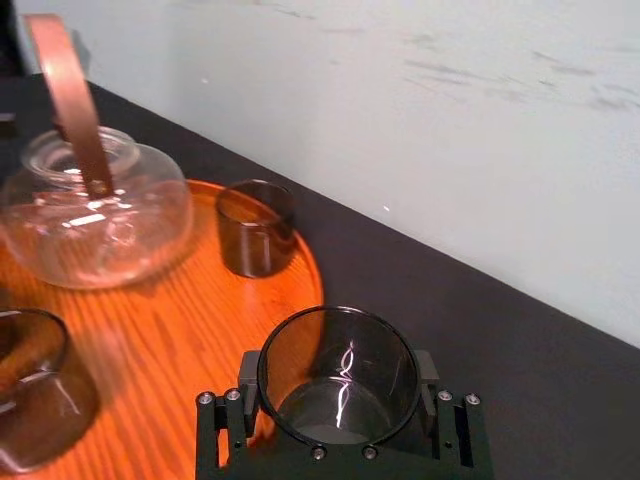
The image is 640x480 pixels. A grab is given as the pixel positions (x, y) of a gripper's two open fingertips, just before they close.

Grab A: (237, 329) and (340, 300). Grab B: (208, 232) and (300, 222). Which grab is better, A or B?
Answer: B

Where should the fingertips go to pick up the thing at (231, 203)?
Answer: [[204, 237], [305, 226]]

